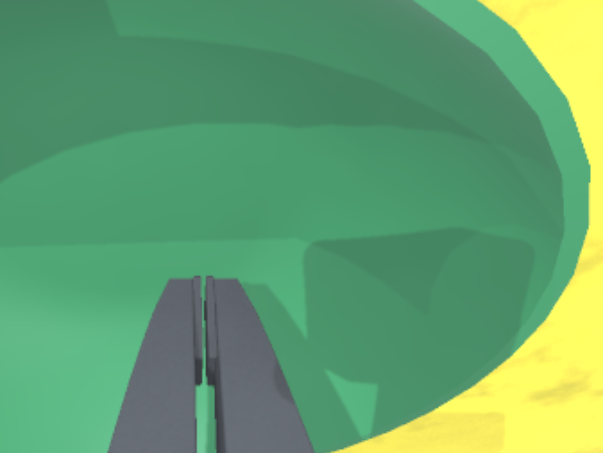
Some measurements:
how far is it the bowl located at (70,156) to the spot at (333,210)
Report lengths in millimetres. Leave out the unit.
51
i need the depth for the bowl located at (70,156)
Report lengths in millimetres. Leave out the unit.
97
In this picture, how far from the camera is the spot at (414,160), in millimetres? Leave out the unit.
99
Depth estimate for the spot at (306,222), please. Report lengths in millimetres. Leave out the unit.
121
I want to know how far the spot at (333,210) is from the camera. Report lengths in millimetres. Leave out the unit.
117
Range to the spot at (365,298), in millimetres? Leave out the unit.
127
